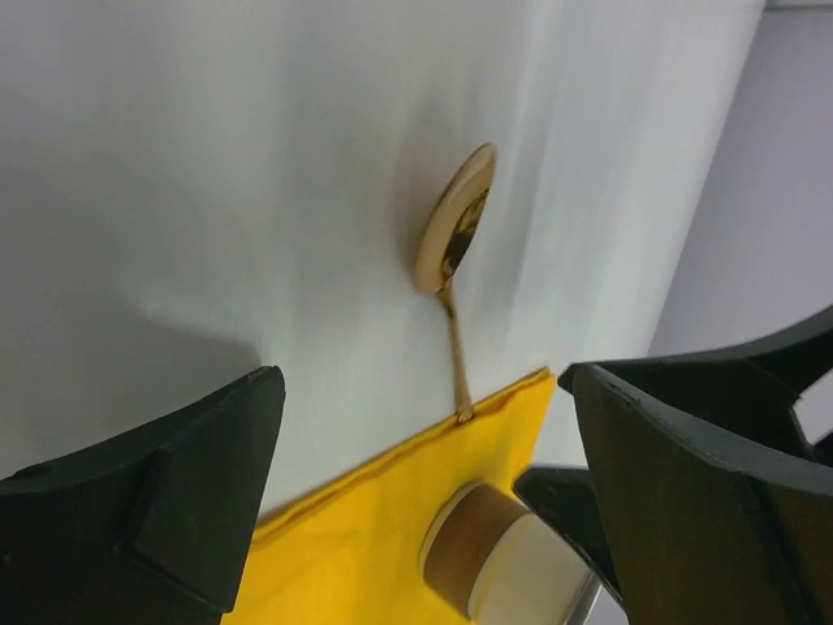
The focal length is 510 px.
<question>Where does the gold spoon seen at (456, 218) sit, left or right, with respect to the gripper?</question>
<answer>Right</answer>
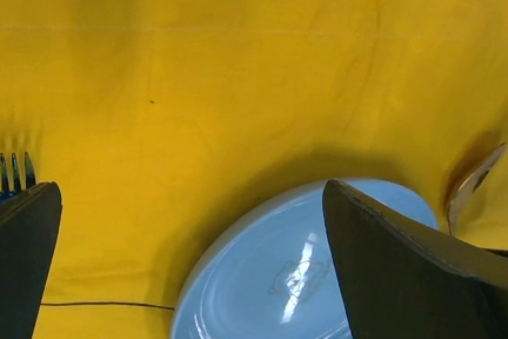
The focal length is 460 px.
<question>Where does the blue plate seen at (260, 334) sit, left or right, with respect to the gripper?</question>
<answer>Right</answer>
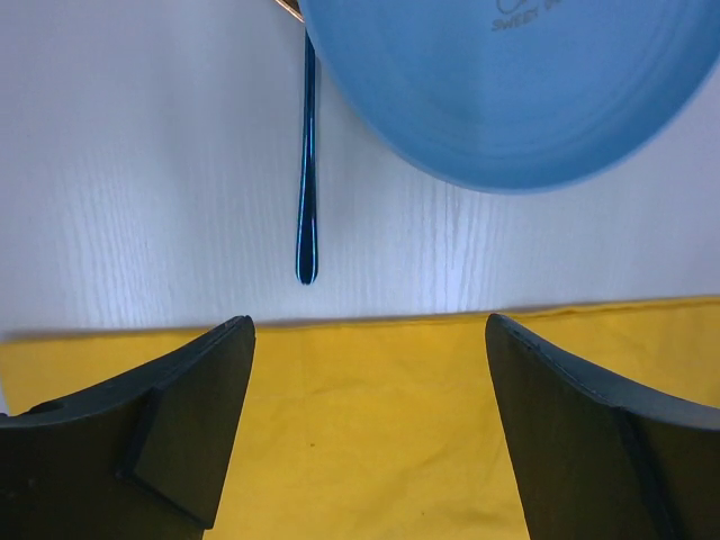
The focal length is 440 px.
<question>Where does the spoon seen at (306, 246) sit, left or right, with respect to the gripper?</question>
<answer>Left</answer>
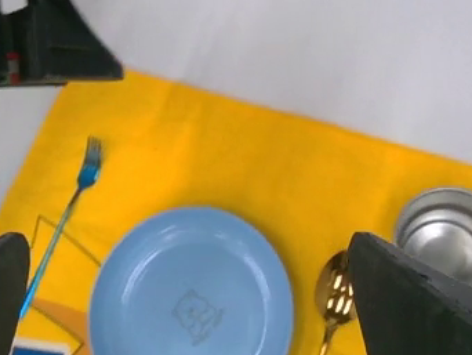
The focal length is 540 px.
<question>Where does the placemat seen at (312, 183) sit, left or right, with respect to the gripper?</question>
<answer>Right</answer>
